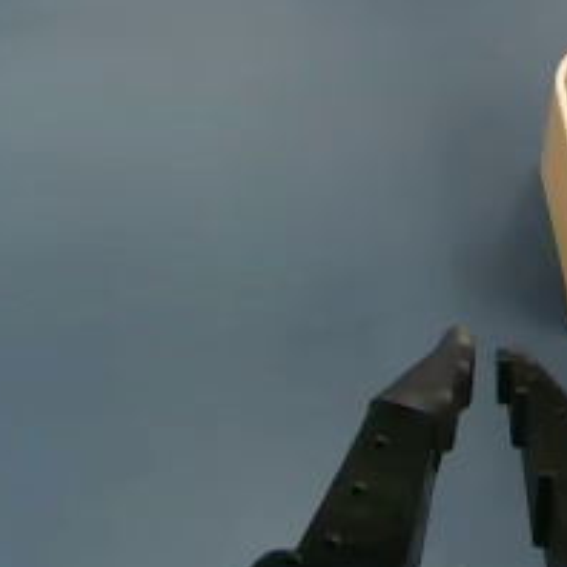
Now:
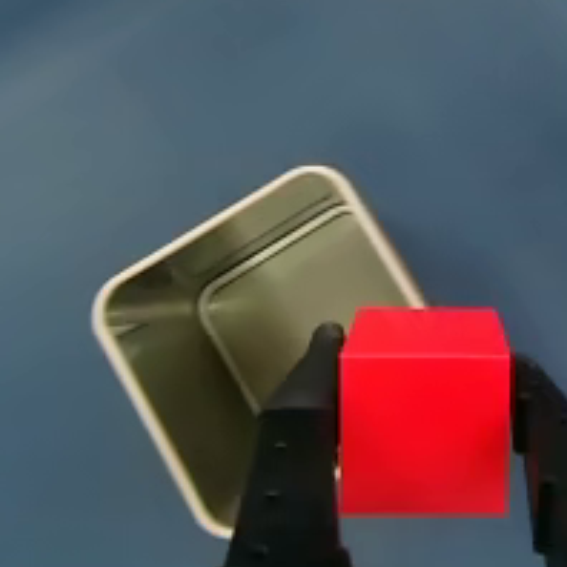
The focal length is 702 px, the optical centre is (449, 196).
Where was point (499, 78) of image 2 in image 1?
out of view
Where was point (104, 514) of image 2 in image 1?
hidden
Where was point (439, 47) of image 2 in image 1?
out of view
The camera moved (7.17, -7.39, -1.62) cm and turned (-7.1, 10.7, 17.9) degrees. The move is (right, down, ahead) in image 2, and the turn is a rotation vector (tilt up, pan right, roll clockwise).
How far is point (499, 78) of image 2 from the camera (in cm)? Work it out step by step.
In image 1: out of view, so can't triangulate
Depth by eye ≈ 27.4 cm
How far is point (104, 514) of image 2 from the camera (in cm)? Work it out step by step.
In image 1: hidden, so can't triangulate
Depth by eye ≈ 25.7 cm
